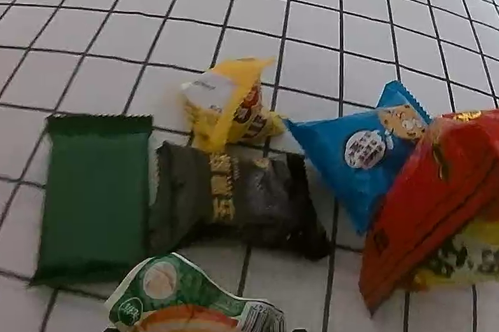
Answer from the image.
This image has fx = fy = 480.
Query: What's the minimum gripper opening that fits around the green packet seen at (x=99, y=182) (cm)? Leave out the unit.
Result: 4.6
Query: Find the real distance, not the image one, between the blue packet seen at (x=357, y=152) and the yellow packet seen at (x=223, y=104). Use cm. Leave out the unit.
Result: 6.2
Query: what's the real distance the green packet seen at (x=99, y=182) to the black packet seen at (x=258, y=201)
Use cm. Leave out the unit.
Result: 7.3
